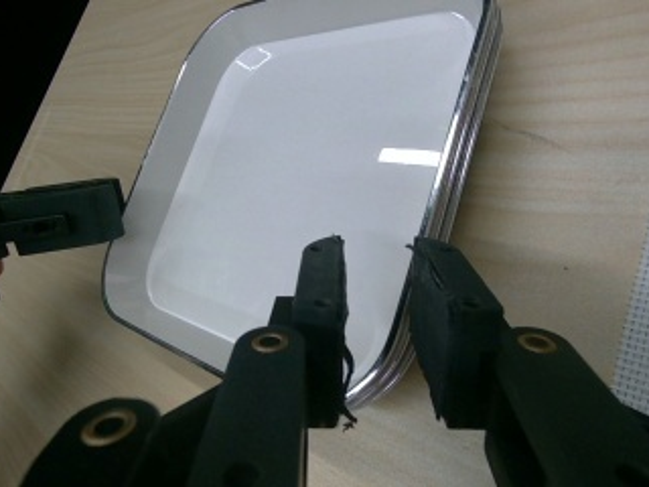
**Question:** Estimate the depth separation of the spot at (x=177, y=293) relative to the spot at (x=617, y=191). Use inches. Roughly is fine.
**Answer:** approx. 4 inches

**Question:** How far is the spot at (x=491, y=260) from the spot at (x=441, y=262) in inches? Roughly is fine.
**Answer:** approx. 2 inches

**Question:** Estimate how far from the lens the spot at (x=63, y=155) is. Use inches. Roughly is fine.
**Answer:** approx. 14 inches

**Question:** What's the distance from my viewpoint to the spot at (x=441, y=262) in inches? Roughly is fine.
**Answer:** approx. 3 inches

